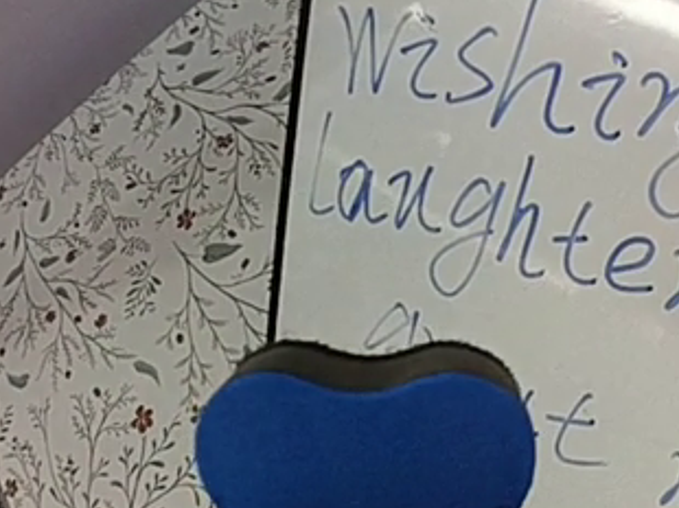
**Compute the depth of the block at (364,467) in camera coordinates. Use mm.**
82 mm

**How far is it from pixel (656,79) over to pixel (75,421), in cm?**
46 cm

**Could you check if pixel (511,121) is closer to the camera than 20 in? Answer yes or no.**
Yes

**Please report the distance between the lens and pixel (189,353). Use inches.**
20 in

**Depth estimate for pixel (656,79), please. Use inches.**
9 in

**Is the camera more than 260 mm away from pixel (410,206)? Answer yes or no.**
Yes

